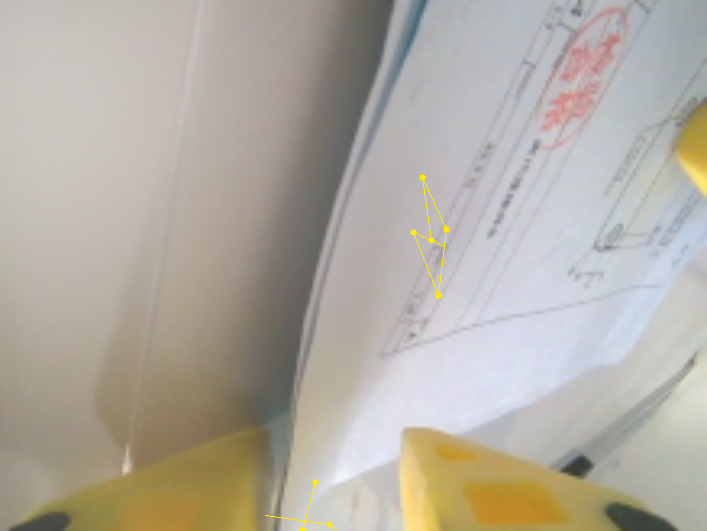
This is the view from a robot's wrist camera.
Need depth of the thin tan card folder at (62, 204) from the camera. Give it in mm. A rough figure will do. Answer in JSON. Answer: {"estimate_mm": 49}
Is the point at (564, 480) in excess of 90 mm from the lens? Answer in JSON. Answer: {"estimate": false}
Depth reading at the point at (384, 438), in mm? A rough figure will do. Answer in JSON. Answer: {"estimate_mm": 131}
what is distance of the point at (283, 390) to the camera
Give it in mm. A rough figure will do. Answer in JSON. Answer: {"estimate_mm": 95}
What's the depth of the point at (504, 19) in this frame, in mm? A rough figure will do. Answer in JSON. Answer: {"estimate_mm": 73}
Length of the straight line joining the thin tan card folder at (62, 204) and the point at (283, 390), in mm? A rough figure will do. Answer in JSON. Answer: {"estimate_mm": 56}
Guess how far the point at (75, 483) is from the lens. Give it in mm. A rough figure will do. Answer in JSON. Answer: {"estimate_mm": 73}
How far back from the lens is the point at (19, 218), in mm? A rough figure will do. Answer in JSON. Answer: {"estimate_mm": 48}
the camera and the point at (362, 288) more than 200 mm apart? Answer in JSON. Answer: {"estimate": false}
